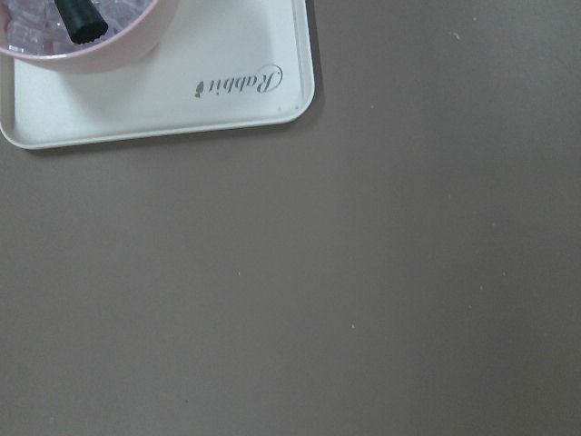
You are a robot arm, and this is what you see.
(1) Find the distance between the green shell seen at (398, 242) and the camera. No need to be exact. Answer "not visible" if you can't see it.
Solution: not visible
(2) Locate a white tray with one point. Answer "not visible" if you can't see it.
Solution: (182, 101)
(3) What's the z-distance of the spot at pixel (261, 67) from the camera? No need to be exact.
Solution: 41 cm.
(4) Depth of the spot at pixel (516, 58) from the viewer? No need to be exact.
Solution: 41 cm.
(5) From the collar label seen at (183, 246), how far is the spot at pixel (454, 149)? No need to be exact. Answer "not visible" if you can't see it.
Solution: not visible
